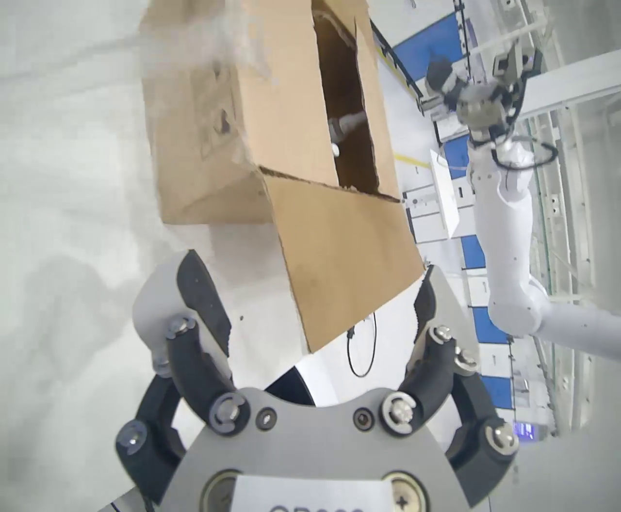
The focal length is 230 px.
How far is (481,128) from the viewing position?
0.360 metres

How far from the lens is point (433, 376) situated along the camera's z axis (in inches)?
2.71

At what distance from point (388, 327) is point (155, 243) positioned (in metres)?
2.225

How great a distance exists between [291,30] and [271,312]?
13.18 inches

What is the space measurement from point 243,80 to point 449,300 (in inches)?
7.03

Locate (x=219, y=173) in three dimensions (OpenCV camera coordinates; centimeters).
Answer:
(-7.2, -6.3, 17.3)

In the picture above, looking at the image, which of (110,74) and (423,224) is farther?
(423,224)

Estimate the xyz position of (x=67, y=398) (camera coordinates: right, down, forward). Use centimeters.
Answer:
(-20.1, 11.6, 17.0)

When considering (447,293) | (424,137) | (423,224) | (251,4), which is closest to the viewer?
(447,293)

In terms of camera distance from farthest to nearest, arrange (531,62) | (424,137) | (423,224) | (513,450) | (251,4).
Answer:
(424,137)
(423,224)
(531,62)
(251,4)
(513,450)

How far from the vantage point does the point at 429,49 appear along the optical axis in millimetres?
3127

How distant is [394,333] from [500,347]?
420.5cm

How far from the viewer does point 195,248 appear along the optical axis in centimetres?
27.4

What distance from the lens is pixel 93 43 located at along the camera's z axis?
0.675ft

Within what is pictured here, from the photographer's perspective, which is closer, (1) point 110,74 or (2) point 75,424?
(2) point 75,424

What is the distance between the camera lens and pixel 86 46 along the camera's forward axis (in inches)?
7.90

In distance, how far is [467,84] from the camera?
35.0cm

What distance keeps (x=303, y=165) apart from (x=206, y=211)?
111mm

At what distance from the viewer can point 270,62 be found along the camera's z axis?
0.169 m

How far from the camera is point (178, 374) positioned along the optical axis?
0.231 feet

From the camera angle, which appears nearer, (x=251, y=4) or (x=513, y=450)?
(x=513, y=450)

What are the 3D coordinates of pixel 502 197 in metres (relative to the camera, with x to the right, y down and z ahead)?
(0.343, -0.108, 0.408)

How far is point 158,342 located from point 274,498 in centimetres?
6.4
